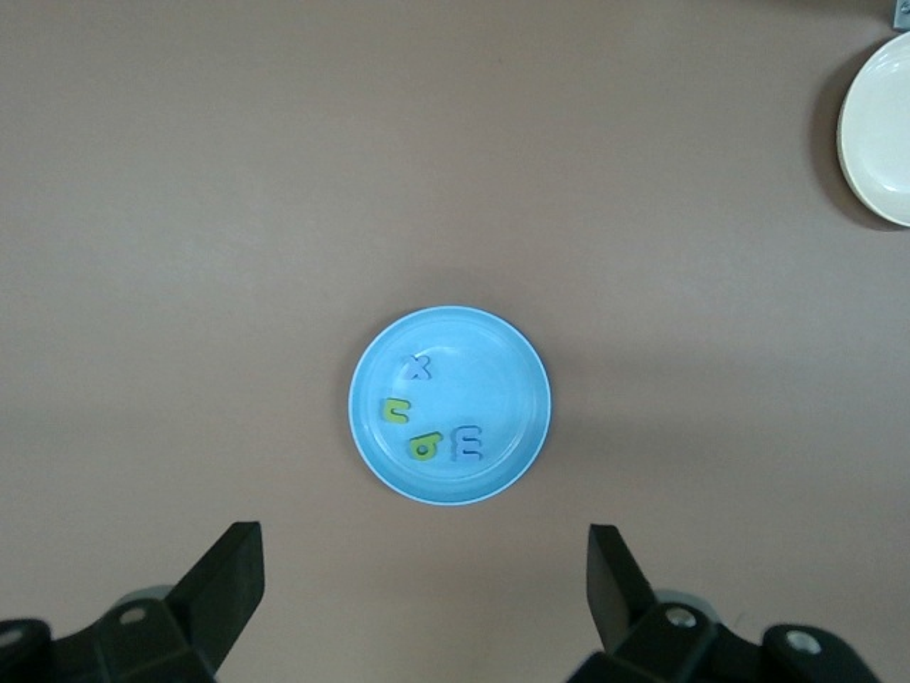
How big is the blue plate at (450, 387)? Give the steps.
True span ≈ 19.9 cm
Opposite edges: (349, 405), (549, 405)
Apparent span = 549 - 349 = 200 px
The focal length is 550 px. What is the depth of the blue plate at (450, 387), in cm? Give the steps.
Depth = focal length * true span / apparent span = 550 * 19.9 / 200 = 54.7 cm
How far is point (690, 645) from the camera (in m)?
0.097
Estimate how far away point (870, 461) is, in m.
0.614
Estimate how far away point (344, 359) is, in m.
0.558
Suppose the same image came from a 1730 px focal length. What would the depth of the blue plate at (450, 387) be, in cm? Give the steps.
Depth = focal length * true span / apparent span = 1730 * 19.9 / 200 = 172.1 cm
